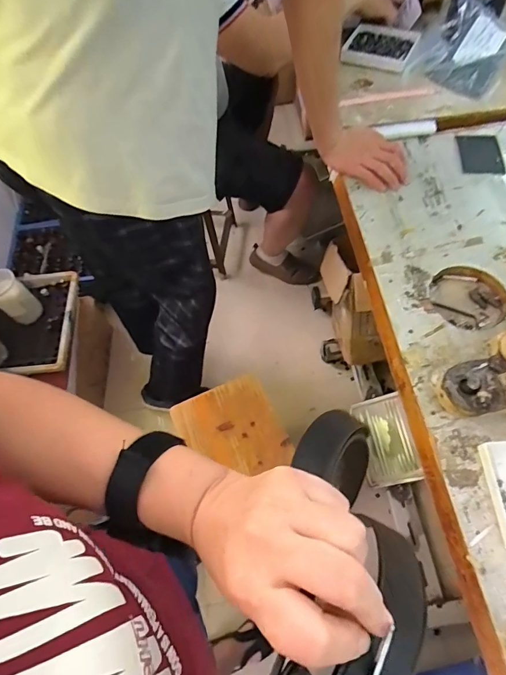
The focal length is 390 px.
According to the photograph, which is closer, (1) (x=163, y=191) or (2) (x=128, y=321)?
(1) (x=163, y=191)

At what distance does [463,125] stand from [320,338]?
792mm

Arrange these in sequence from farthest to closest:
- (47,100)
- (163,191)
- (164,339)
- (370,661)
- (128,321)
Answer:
(128,321), (164,339), (163,191), (47,100), (370,661)

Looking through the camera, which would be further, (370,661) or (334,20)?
(334,20)

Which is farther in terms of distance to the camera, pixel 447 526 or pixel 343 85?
pixel 343 85

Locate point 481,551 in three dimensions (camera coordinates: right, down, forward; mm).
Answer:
(269, 252, 450)

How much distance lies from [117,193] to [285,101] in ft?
6.622

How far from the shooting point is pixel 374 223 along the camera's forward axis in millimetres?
692

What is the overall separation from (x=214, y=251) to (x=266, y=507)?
60.48 inches

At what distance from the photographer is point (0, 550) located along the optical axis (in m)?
0.161

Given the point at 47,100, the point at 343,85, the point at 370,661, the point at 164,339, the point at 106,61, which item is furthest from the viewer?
the point at 164,339

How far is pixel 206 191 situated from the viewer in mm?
630

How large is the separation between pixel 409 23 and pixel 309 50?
0.526 meters

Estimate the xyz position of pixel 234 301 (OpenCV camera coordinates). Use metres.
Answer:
(-0.075, -0.141, 1.583)

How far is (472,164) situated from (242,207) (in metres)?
1.157

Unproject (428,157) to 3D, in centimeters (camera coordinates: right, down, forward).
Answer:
(33.2, -33.9, 76.1)

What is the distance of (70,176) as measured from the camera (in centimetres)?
55.2

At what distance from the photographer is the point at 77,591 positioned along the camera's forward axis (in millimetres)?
172

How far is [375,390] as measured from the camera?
129.2 cm

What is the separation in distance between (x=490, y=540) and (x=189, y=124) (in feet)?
2.140

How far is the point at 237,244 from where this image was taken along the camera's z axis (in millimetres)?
1727

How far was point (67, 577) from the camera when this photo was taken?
0.172 meters

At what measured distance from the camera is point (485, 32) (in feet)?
2.782
